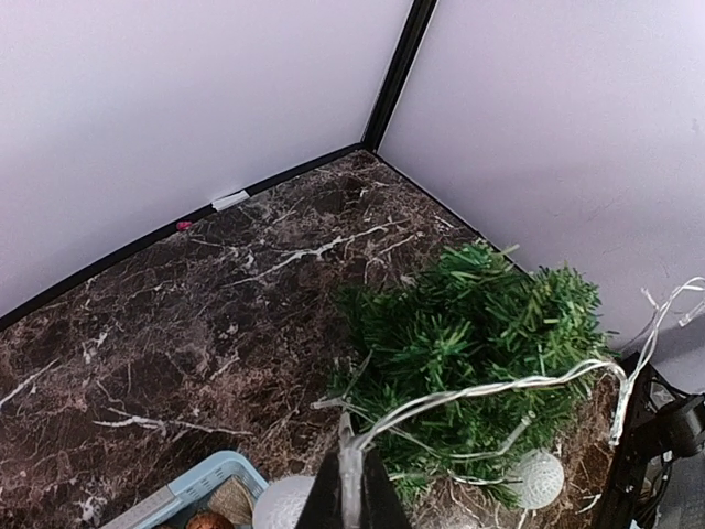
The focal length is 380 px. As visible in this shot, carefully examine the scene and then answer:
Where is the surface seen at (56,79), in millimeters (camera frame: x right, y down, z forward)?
(-271, -176, 255)

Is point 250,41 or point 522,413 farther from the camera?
point 250,41

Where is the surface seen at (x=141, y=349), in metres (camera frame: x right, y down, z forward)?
(-0.226, 0.094, 0.375)

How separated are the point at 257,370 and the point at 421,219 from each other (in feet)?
1.28

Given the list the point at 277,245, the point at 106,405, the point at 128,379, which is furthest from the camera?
the point at 277,245

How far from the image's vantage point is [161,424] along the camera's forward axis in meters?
0.33

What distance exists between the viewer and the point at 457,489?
365 millimetres

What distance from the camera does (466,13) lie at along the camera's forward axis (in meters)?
0.54

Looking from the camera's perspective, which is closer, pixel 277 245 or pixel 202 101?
pixel 202 101

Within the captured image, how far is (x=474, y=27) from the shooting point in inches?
21.50

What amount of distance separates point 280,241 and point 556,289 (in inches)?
16.25

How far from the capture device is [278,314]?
456 millimetres

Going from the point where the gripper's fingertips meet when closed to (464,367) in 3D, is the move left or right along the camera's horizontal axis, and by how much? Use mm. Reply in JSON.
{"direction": "right", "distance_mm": 61}

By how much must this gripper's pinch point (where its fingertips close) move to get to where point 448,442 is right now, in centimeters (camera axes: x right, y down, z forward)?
(5.5, 4.2, 9.3)

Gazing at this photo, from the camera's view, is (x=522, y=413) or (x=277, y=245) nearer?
(x=522, y=413)

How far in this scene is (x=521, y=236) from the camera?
2.250 feet

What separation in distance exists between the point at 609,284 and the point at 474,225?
0.999 feet

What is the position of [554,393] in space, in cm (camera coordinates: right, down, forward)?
(11.8, 7.1, 18.0)

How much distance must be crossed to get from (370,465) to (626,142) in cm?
64.1

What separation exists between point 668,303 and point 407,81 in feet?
2.19

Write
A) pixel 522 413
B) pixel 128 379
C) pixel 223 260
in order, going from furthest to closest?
pixel 223 260 → pixel 128 379 → pixel 522 413

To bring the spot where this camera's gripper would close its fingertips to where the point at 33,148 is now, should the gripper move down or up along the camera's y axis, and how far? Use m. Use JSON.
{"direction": "up", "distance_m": 0.172}

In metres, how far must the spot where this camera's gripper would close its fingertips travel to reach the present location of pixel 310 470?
0.30

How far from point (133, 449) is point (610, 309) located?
31.26 inches

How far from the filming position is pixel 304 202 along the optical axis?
1.952ft

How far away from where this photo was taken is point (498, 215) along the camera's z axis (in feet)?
2.30

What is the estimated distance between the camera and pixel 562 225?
614 mm
